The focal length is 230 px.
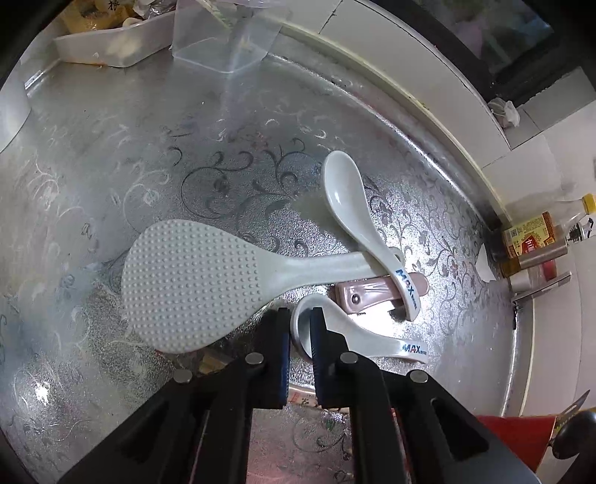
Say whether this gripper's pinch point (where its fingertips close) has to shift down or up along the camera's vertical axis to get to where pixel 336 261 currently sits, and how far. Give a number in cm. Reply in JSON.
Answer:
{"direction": "up", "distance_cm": 3.1}

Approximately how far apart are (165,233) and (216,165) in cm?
6.1

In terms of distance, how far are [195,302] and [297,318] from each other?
56 mm

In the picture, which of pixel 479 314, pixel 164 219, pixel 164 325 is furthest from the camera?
pixel 479 314

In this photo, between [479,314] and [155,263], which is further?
[479,314]

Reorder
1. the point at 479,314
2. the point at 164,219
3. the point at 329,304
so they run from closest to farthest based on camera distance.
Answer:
the point at 164,219 → the point at 329,304 → the point at 479,314

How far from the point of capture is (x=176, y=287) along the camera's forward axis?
0.339 feet

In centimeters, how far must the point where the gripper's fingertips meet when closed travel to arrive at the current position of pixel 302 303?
0.8

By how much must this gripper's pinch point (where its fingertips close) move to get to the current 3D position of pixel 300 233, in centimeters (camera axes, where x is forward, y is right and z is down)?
(2.1, 0.3, -4.9)

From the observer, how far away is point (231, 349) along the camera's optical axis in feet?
0.379

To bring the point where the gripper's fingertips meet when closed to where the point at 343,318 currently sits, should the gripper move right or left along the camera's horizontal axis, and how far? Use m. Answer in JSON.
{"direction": "right", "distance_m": 0.030}

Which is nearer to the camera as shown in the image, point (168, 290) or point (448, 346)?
point (168, 290)

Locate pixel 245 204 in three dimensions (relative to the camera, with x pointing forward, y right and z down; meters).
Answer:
(0.141, -0.033, -0.033)

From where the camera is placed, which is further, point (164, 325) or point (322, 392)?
point (164, 325)

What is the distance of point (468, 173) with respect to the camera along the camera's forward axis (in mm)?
262

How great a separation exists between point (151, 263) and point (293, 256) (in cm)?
8.5

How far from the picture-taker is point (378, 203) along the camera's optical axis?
0.633 ft

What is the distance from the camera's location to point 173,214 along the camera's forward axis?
0.121 m

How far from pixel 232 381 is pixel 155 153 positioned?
0.479 ft

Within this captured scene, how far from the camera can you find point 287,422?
0.375ft

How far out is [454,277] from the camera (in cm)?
22.0

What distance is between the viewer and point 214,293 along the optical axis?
108 millimetres

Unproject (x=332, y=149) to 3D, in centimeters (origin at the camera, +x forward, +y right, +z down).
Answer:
(18.8, 3.1, -9.5)

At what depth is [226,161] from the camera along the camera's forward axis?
5.64 inches

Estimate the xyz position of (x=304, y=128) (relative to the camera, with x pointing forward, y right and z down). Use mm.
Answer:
(182, 7, -113)

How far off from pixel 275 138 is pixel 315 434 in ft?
0.716

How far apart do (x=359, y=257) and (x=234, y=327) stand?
97mm
